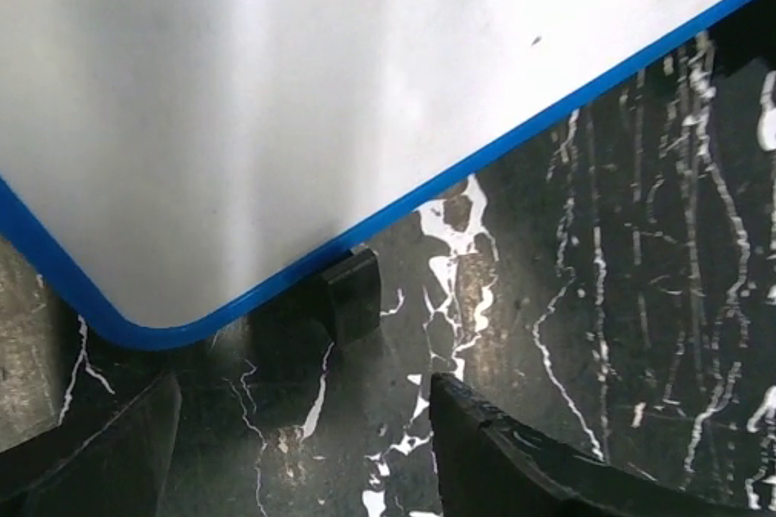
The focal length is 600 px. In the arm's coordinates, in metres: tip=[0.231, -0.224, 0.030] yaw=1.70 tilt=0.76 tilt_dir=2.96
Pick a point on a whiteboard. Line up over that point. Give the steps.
Whiteboard: pixel (184, 117)
Where the gripper would land: (281, 366)
Error right in the picture: about -0.031 m
Error up in the picture: about 0.057 m
Picture right, in the arm's axes = (cos(yaw), sin(yaw)) = (cos(1.70), sin(1.70)) = (-0.129, 0.992)
Picture up, in the arm's axes = (-sin(yaw), cos(yaw)) = (-0.992, -0.129)
Move = error right * picture right + error up * picture up = -0.031 * (-0.129, 0.992) + 0.057 * (-0.992, -0.129) = (-0.053, -0.038) m
New position = tip + move = (0.231, -0.224) + (-0.053, -0.038) = (0.178, -0.262) m
Length of the move = sqrt((-0.053)^2 + (-0.038)^2) = 0.065 m
Lined up already (within 0.02 m)? 0.065 >= 0.02, so no
